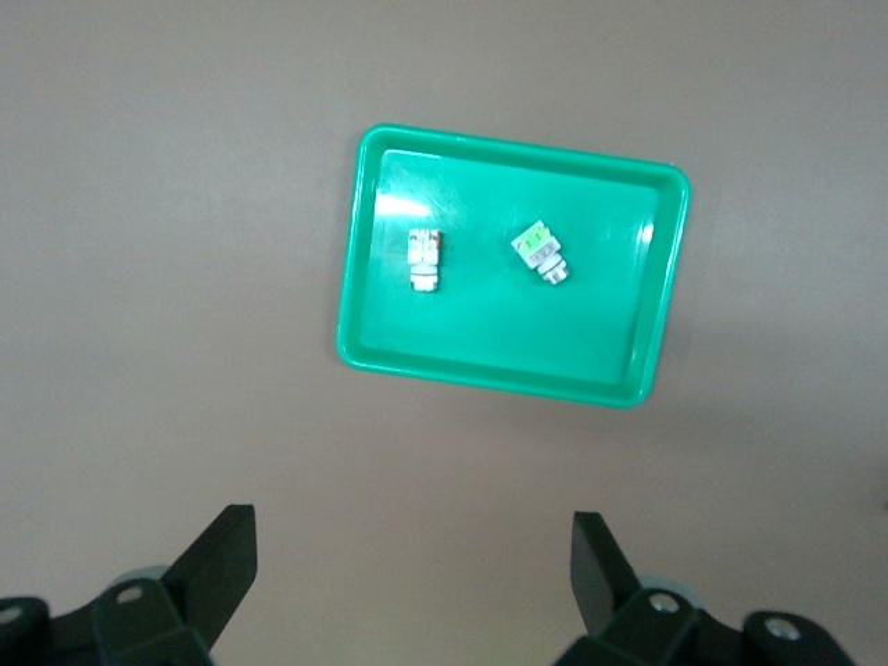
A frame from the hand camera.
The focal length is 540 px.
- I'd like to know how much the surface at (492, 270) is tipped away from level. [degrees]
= 0
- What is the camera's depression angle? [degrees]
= 81
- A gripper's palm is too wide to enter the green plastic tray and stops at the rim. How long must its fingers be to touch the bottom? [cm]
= 2.4
